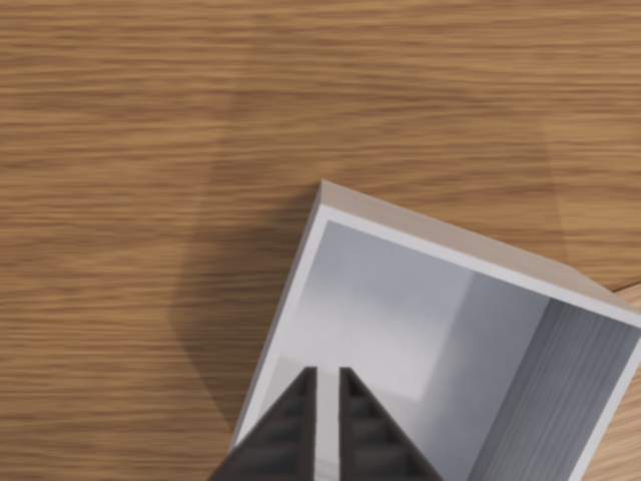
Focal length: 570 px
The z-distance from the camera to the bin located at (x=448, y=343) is 21 centimeters.
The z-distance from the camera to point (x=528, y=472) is 18 centimeters.
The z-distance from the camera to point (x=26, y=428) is 23 centimeters.
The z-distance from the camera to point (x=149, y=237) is 21 centimeters.
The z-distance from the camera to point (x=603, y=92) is 20 centimeters.
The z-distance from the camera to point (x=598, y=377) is 17 centimeters.
